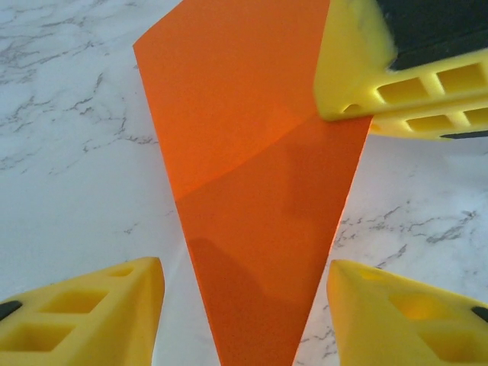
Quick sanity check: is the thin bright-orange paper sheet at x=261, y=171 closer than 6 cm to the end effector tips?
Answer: Yes
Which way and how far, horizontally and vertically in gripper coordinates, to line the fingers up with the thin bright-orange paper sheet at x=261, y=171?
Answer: Right by 0.5 cm, up by 2.6 cm
